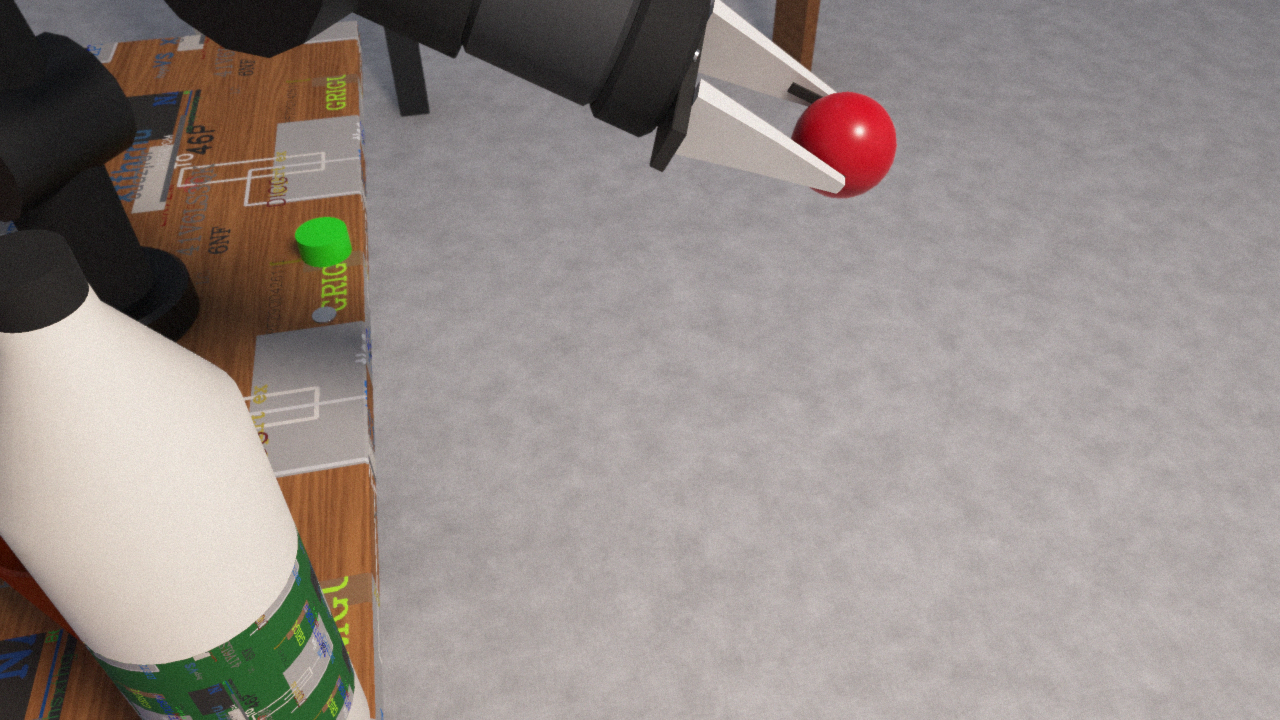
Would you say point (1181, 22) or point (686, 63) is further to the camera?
point (1181, 22)

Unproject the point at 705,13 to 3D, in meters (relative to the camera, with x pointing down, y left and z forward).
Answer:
(-0.126, -0.024, 0.346)

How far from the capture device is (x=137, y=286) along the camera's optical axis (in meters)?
0.692

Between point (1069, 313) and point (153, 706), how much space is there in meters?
1.796

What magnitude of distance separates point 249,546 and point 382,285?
63.23 inches

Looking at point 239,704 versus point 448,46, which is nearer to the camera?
point 448,46

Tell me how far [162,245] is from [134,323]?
551mm

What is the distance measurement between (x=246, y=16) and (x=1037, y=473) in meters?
1.480

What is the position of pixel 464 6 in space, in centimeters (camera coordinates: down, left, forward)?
(-12.2, 6.1, 32.8)

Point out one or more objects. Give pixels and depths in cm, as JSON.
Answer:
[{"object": "ball", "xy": [849, 140], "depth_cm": 36.9}, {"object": "coin", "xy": [324, 315], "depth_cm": 73.5}]

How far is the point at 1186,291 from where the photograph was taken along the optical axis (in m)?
1.884

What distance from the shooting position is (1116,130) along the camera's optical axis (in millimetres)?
2342

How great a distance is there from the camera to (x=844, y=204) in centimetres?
210.6

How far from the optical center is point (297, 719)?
1.372 feet

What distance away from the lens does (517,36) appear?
13.32 inches

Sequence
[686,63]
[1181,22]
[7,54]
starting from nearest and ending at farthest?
1. [686,63]
2. [7,54]
3. [1181,22]

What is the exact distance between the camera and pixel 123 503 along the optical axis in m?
0.303

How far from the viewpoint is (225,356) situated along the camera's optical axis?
2.310 ft
